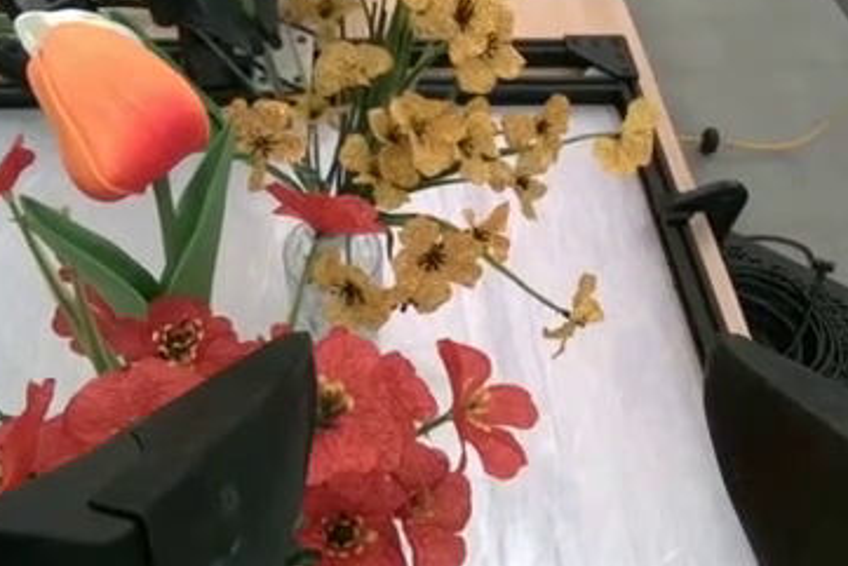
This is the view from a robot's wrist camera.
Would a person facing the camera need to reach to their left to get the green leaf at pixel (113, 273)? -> No
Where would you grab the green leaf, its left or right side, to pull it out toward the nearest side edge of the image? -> Left
